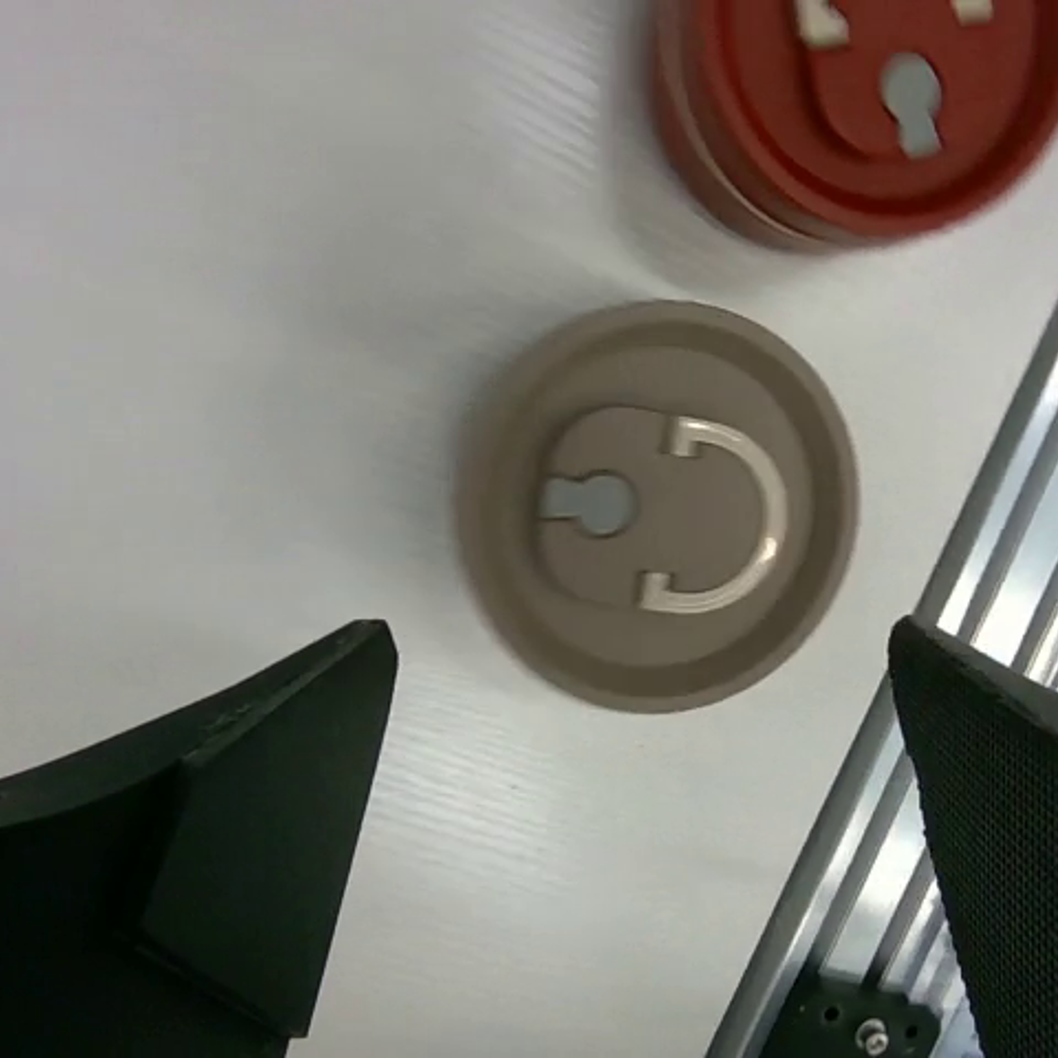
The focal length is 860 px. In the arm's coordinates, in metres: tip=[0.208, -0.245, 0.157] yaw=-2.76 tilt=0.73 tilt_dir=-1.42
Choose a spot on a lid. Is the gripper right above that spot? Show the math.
Lid: pixel (657, 497)
Spot straight below the gripper: (571, 549)
Offset right in the picture ≈ 0.024 m
Offset up in the picture ≈ 0.013 m
Picture right, in the arm's axes = (cos(yaw), sin(yaw)) = (cos(-2.76), sin(-2.76)) = (-0.928, -0.372)
Picture up, in the arm's axes = (-sin(yaw), cos(yaw)) = (0.372, -0.928)
Move = offset right × picture right + offset up × picture up = 0.024 × (-0.928, -0.372) + 0.013 × (0.372, -0.928) = (-0.017, -0.021) m
Target = tip + move = (0.208, -0.245) + (-0.017, -0.021) = (0.191, -0.266) m
Distance to move = √((-0.017)² + (-0.021)²) = 0.027 m
Lined up (within 0.02 m)? 0.027 ≥ 0.02, so no
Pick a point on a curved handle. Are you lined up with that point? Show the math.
Curved handle: pixel (688, 430)
Spot straight below the gripper: (571, 549)
Offset right in the picture ≈ 0.032 m
Offset up in the picture ≈ 0.031 m
Picture right, in the arm's axes = (cos(yaw), sin(yaw)) = (cos(-2.76), sin(-2.76)) = (-0.928, -0.372)
Picture up, in the arm's axes = (-sin(yaw), cos(yaw)) = (0.372, -0.928)
Move = offset right × picture right + offset up × picture up = 0.032 × (-0.928, -0.372) + 0.031 × (0.372, -0.928) = (-0.018, -0.041) m
Target = tip + move = (0.208, -0.245) + (-0.018, -0.041) = (0.190, -0.286) m
Distance to move = √((-0.018)² + (-0.041)²) = 0.045 m
Lined up (within 0.02 m)? 0.045 ≥ 0.02, so no
